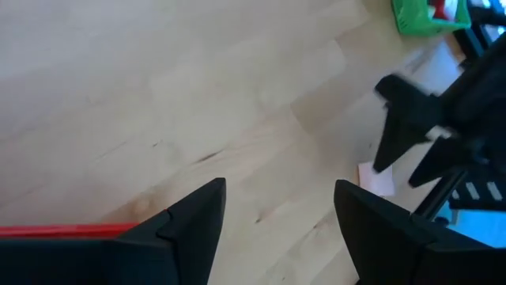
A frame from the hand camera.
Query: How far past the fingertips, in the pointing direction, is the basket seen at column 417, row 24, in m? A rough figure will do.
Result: 0.35 meters.
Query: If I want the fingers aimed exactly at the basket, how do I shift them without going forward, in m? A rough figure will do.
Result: You'd go 0.25 meters to the right and 0.10 meters up.
